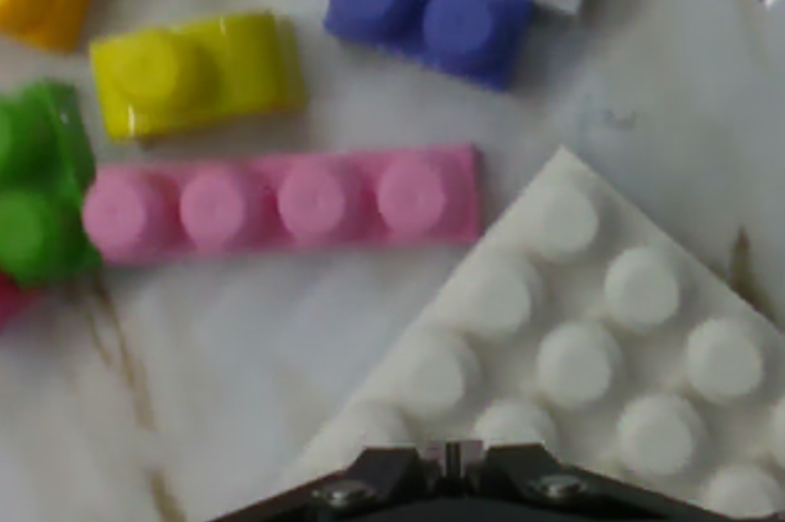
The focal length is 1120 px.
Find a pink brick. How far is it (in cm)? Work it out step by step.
Pixel: (370, 199)
Edges: (82, 216), (475, 192)
Apparent size = √((475 - 82)² + (216 - 192)²) = 394 px
Real size ≈ 12.4 cm
Depth = focal length · real size / apparent size = 1120 · 12.4 / 394 = 35.2 cm
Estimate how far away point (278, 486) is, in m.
0.367
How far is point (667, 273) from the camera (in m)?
0.332
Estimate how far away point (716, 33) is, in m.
0.372
